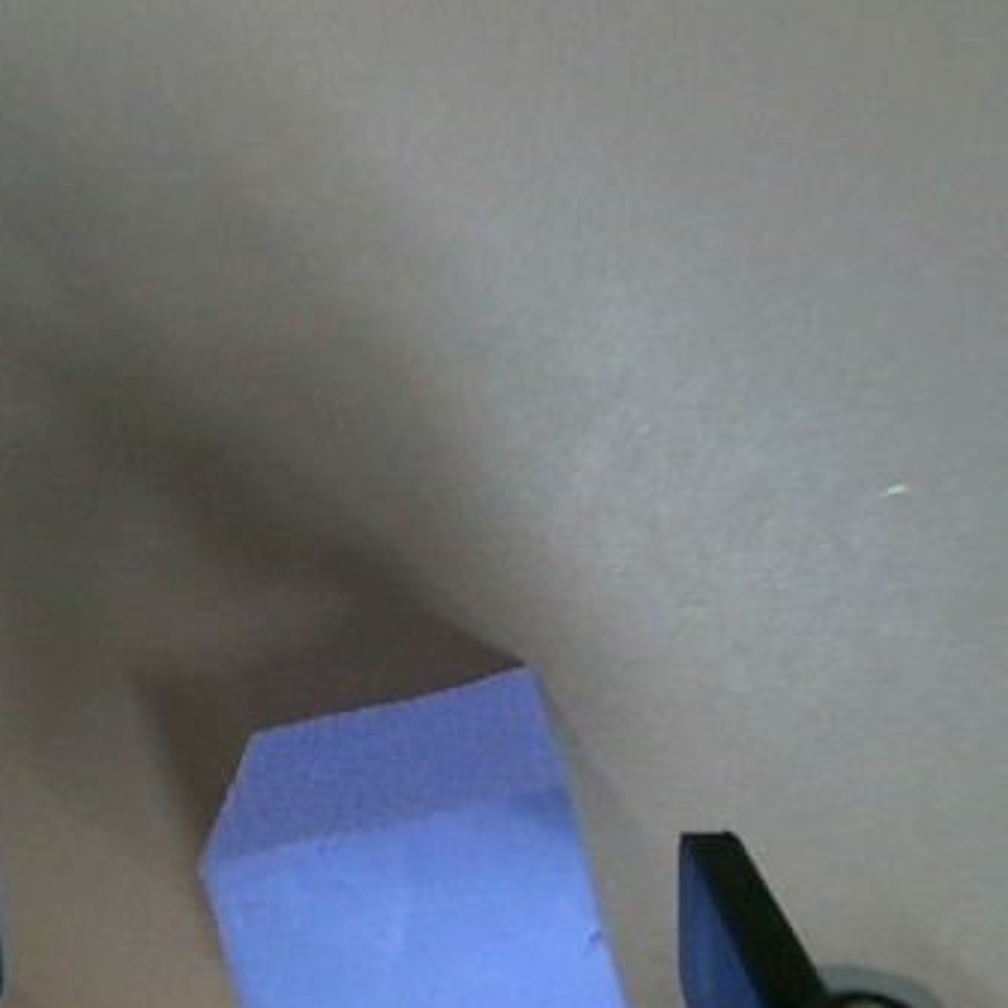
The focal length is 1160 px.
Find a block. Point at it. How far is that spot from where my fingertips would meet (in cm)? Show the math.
Where the fingertips would meet: at (340, 851), depth ≈ 16.4 cm
Block: at (393, 859), depth ≈ 17.4 cm
Forward = object depth − fingertip depth = 17.4 − 16.4 = 1.0 cm
Right of the fingertips ≈ 0.7 cm
Down from the fingertips ≈ 0.5 cm
Distance = √(forward² + right² + down²) = √(1.0² + 0.7² + 0.5²) = 1.3 cm
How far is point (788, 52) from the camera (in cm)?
22.1
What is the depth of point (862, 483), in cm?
22.7
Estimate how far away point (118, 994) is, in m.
0.24
